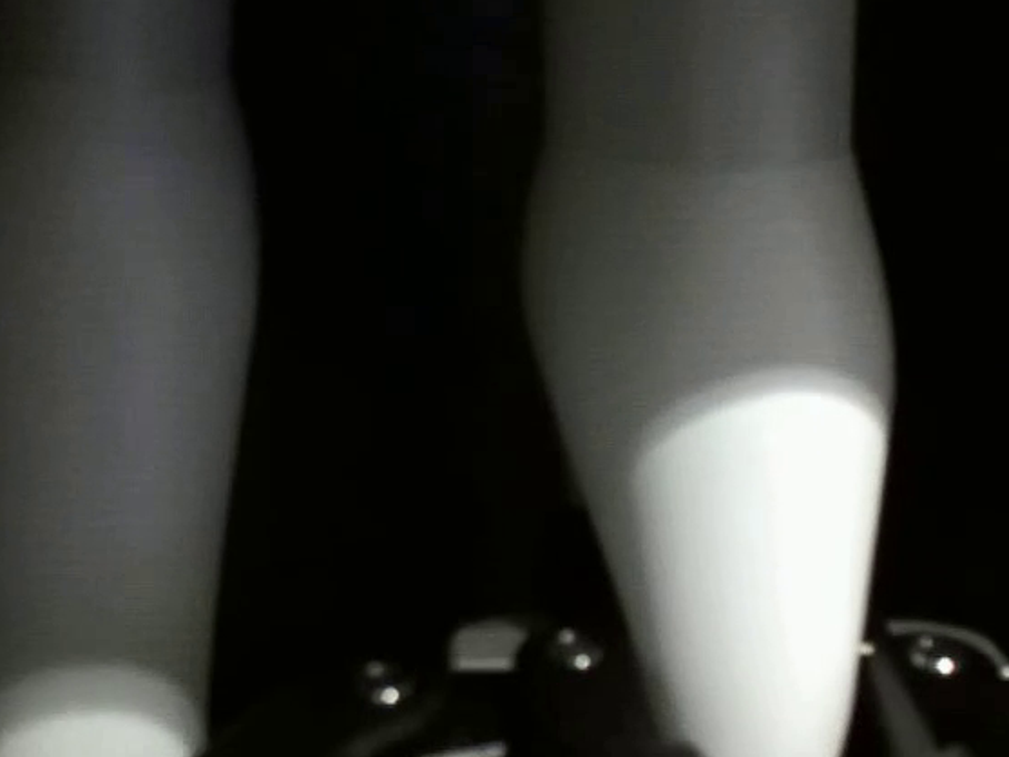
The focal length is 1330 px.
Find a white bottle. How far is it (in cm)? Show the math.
Position in the image: (705, 296)
Opposite edges: (550, 394), (891, 365)
Apparent size = sqrt((891 - 550)^2 + (394 - 365)^2) = 342 px
Physical size ≈ 3.5 cm
Distance from the camera = focal length * physical size / apparent size = 1330 * 3.5 / 342 = 13.6 cm
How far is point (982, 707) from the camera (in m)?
0.12
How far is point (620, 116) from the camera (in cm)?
13.4
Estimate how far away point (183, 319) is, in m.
0.14
